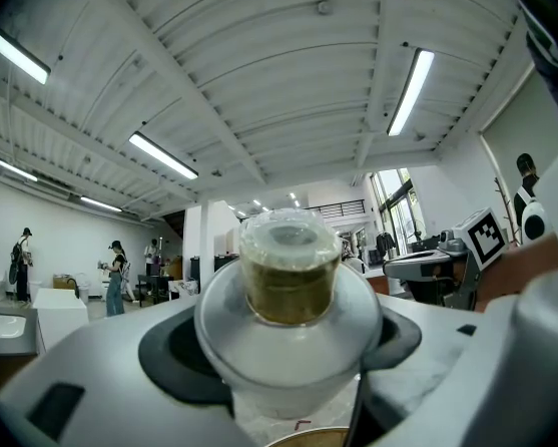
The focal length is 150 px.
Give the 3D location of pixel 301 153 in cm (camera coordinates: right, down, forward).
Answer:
(39.6, -127.1, 258.6)

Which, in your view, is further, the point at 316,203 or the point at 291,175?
the point at 316,203

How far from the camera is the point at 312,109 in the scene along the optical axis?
64.94 inches

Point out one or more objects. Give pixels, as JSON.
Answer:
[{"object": "container", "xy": [290, 280]}]

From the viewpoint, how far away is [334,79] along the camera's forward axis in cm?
121.8

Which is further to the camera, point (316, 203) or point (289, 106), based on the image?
point (316, 203)

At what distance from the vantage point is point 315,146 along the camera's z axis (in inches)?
94.96

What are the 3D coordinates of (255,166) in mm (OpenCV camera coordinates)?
(-435, -1054, 2706)

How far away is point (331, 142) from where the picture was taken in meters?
2.300

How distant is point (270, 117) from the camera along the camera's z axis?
1758 millimetres

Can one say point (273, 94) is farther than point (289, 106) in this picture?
No

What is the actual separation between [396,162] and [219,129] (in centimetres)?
335.3

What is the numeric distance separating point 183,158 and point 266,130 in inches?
61.64

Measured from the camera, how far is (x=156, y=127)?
155.7cm

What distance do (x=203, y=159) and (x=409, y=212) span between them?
21.188ft

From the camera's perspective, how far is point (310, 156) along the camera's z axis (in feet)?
8.829

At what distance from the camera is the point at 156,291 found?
3.080m

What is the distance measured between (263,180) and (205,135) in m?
1.438
